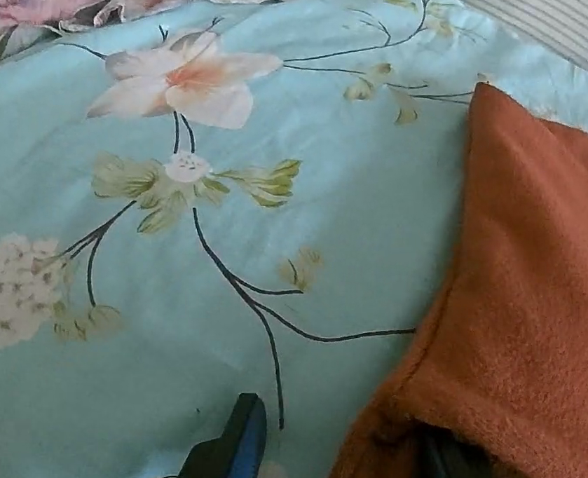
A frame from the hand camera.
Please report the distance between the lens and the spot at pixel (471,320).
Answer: Approximately 12.0cm.
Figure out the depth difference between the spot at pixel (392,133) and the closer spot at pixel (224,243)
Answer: I'd say 5.9cm.
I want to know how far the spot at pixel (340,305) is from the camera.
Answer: Close to 13.4cm.
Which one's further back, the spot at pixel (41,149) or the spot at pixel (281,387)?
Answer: Looks like the spot at pixel (41,149).
